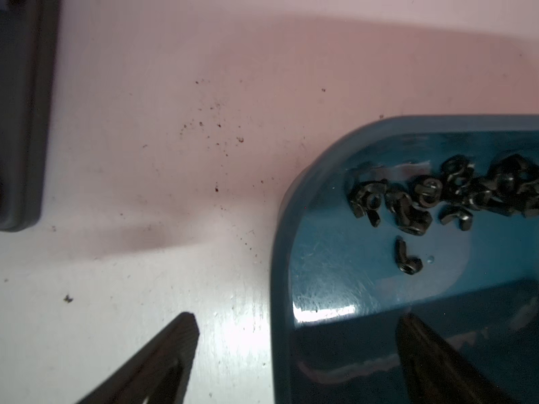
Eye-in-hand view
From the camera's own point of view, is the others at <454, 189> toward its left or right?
right
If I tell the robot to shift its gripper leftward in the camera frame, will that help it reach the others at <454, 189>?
no
